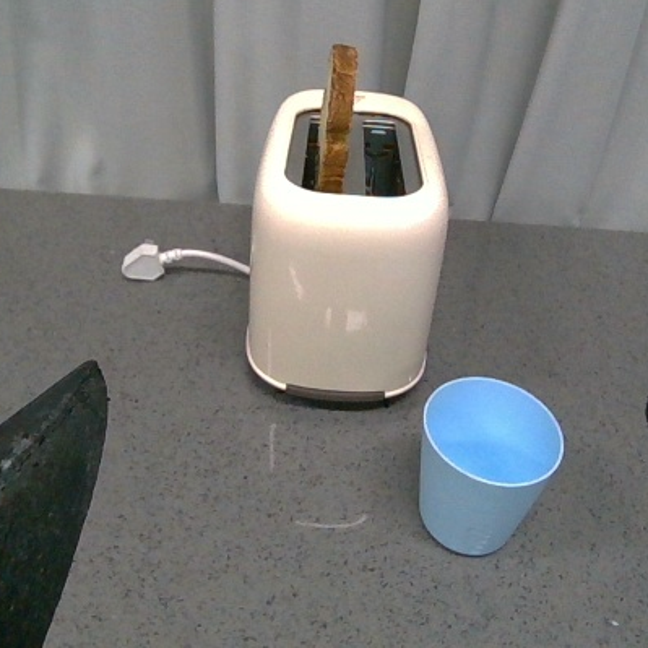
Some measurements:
To point right at the blue cup, I need to shift 10 centimetres right and 23 centimetres down.
The camera sees the blue cup at a depth of 40 centimetres.
